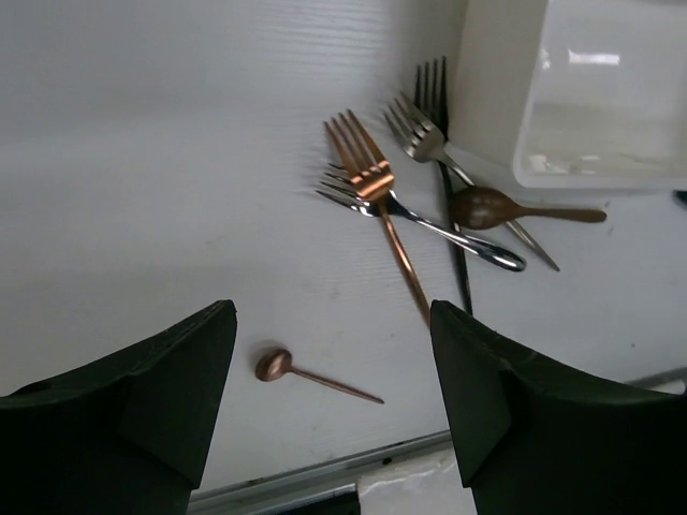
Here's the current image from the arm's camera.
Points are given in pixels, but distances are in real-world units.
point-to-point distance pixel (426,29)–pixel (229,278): 8 in.
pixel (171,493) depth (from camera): 4 in.
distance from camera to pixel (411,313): 13 in.
